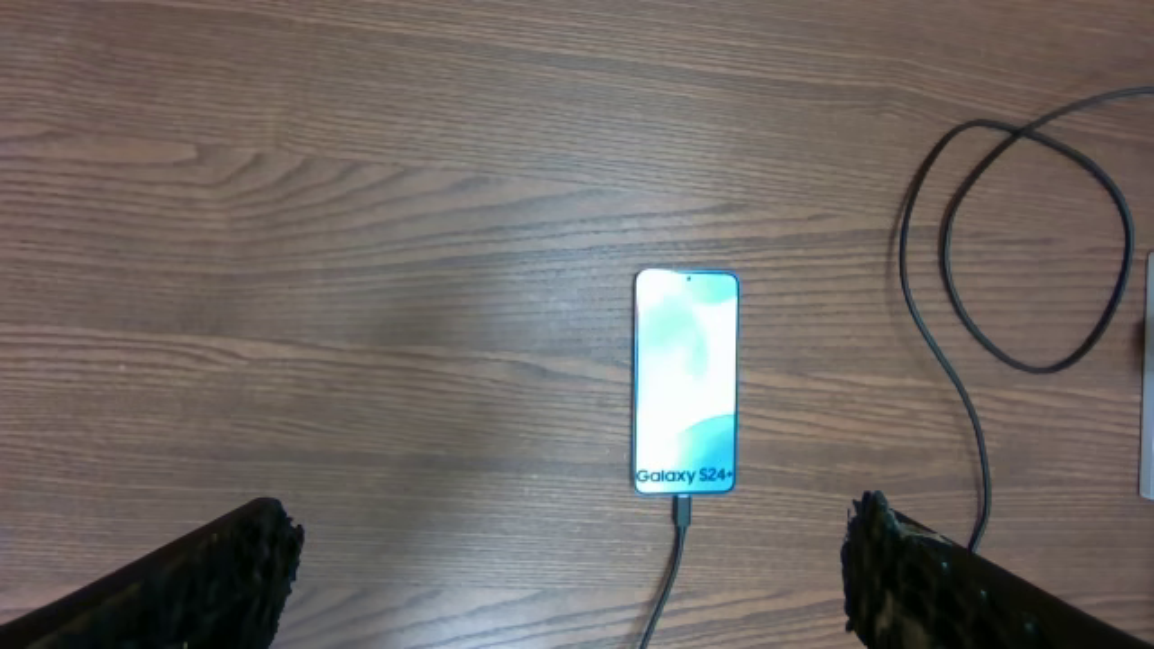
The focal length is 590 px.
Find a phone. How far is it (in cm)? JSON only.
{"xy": [687, 300], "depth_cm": 41.5}
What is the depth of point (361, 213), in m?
0.391
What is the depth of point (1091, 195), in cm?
47.2
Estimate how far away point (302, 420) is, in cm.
38.6
